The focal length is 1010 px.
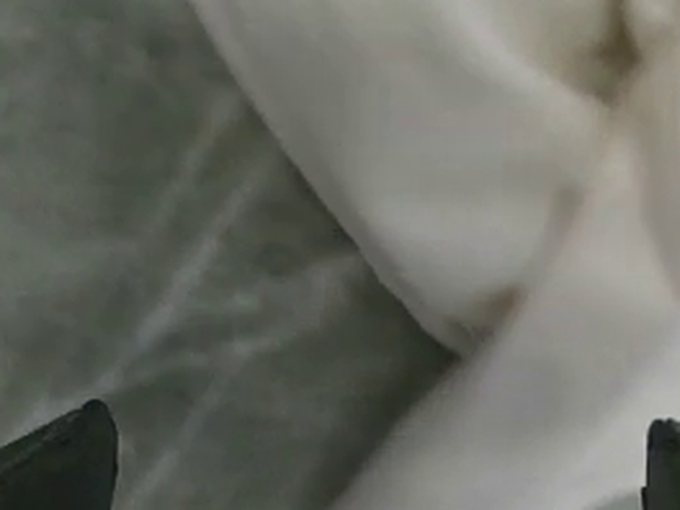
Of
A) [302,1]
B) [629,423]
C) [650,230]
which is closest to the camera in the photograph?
[302,1]

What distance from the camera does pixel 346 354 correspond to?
22.6 cm

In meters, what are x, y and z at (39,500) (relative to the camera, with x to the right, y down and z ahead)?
(-0.036, 0.030, 0.122)

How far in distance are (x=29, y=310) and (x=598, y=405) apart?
0.113m

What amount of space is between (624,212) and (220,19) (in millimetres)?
83

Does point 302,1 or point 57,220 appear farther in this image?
point 57,220

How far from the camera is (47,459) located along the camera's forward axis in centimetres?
12.6

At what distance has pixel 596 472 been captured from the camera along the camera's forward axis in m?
0.248

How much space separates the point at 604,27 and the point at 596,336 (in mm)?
58

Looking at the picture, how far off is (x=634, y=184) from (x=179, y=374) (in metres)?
0.101

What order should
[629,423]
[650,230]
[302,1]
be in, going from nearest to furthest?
[302,1] → [650,230] → [629,423]

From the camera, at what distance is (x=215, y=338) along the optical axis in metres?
0.214

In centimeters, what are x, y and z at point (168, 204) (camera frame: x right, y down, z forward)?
(-3.4, -1.0, 20.4)

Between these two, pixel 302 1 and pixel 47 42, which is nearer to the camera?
pixel 302 1

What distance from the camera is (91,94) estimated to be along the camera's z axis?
0.634 ft

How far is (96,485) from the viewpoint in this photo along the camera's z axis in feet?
0.471

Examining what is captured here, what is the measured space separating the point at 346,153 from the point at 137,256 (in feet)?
0.189

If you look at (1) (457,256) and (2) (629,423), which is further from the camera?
(2) (629,423)

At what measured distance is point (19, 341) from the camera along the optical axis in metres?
0.201

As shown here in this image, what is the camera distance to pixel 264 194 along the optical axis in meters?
0.210

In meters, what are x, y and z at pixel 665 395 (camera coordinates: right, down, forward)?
(0.076, 0.033, 0.230)

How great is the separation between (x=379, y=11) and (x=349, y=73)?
0.47 inches

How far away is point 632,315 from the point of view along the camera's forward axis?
18.0cm
